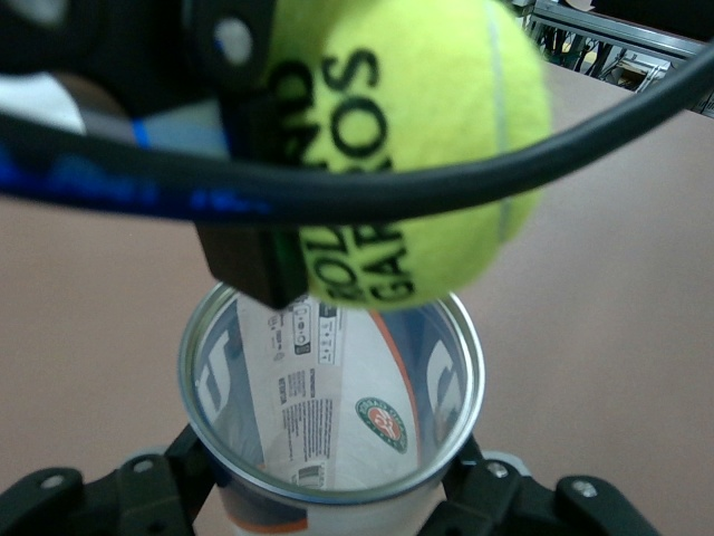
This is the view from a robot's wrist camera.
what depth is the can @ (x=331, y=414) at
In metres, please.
About 0.183 m
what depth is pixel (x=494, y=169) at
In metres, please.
About 0.063 m
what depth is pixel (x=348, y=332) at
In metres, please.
About 0.155 m
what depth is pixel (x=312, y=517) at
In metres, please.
About 0.101 m
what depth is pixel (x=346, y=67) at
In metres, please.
About 0.066 m
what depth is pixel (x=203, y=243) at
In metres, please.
About 0.093 m
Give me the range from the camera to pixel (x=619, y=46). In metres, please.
About 1.354 m
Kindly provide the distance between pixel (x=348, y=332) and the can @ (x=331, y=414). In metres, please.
About 0.048 m
